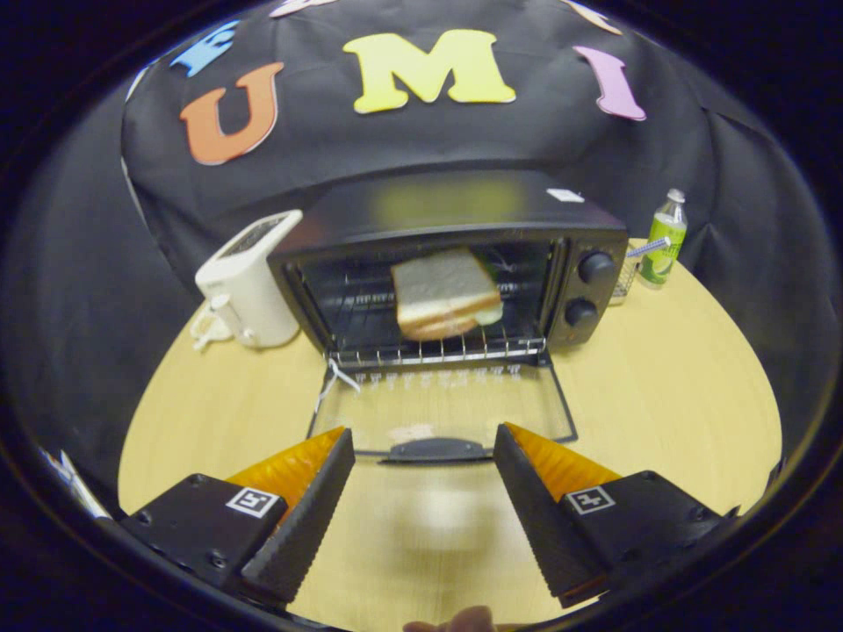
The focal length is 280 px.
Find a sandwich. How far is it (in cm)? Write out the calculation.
Pixel: (449, 299)
Opposite edges: (396, 307), (493, 282)
Size in pixels = √((493 − 396)² + (307 − 282)²) = 100 px
Physical size ≈ 10.2 cm
Distance from the camera = focal length × physical size ÷ size in pixels = 280 × 10.2 ÷ 100 = 28.6 cm
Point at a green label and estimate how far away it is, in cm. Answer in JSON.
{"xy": [656, 260], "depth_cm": 35.1}
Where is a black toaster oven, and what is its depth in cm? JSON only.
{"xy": [543, 238], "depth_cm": 20.5}
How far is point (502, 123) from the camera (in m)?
0.451
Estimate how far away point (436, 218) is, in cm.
22.5
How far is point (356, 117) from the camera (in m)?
0.425
